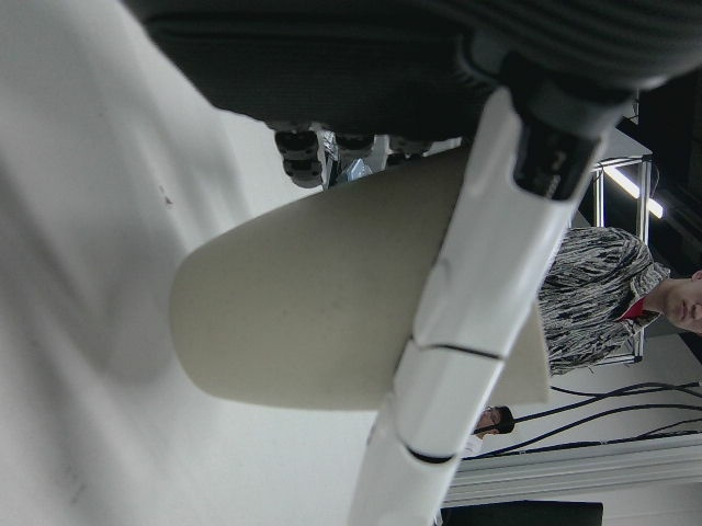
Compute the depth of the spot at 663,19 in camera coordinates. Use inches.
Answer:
2.5 inches
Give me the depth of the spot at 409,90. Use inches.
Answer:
3.5 inches
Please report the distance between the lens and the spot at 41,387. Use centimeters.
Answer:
13.4 centimeters
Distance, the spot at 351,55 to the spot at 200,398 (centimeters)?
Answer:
17.2 centimeters
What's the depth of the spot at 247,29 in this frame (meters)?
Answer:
0.079 meters
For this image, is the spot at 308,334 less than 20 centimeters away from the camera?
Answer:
yes
